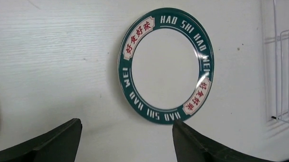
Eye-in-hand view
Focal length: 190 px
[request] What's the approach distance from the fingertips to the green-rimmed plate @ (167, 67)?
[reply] ~0.172 m
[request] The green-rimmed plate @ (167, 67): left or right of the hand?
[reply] right
